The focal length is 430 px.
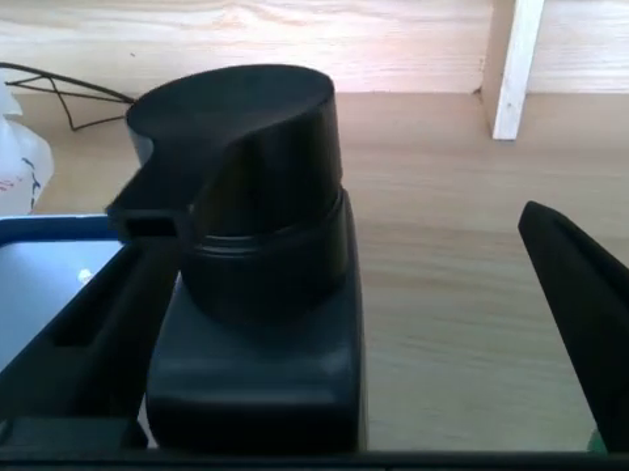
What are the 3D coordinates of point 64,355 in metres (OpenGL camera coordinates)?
(-0.042, -0.020, -0.074)

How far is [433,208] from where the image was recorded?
27.9 cm

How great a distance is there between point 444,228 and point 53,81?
1.532ft

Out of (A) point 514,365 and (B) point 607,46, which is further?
(B) point 607,46

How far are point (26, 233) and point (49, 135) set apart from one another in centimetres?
32.3

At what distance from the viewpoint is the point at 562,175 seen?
292mm

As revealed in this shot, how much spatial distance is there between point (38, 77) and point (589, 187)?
1.747ft

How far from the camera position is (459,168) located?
1.035 ft

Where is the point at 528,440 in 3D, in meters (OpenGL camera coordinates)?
(0.081, -0.078, -0.160)

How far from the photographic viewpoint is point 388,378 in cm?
18.7

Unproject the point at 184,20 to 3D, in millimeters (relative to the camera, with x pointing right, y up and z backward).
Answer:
(-140, 231, -464)

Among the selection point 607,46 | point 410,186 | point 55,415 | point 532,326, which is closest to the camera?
point 55,415

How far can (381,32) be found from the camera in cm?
42.1

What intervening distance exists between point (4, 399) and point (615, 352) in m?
0.107

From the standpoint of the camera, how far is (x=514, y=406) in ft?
0.561

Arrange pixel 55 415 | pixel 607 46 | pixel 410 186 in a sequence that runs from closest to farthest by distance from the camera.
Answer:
1. pixel 55 415
2. pixel 410 186
3. pixel 607 46

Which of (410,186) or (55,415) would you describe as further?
(410,186)

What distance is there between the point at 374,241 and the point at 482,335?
0.087m

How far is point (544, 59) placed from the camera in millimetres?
388

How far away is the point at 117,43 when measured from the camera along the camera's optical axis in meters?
0.500

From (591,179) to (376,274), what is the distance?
171 mm

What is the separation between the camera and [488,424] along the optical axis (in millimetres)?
167

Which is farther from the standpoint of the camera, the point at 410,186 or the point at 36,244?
the point at 410,186
